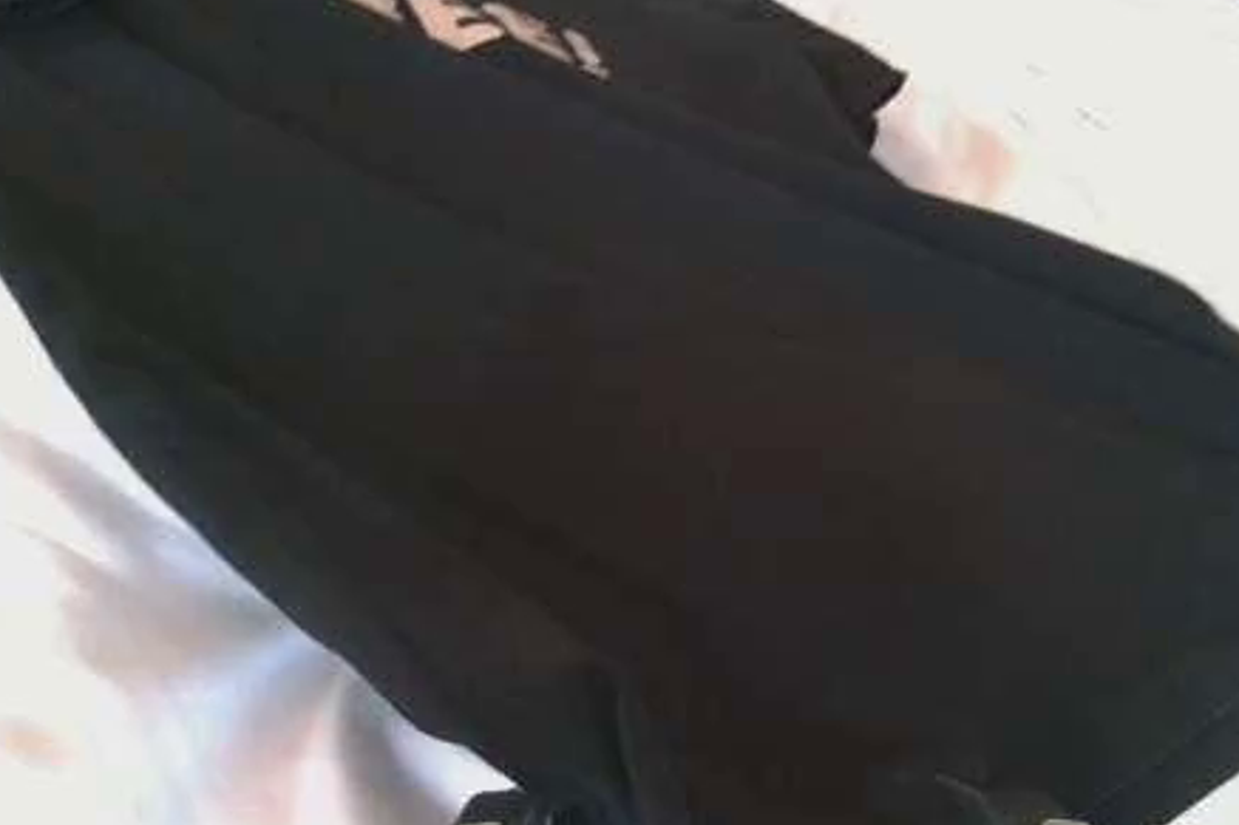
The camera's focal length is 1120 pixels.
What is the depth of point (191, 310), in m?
0.295
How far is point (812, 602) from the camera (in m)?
0.291
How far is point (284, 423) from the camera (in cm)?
27.3
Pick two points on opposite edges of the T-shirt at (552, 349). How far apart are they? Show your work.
Real size ≈ 44.9 cm
Opposite edges: (11, 3), (1222, 778)
Size in the image = √((1222 - 11)² + (778 - 3)²) = 1438 px
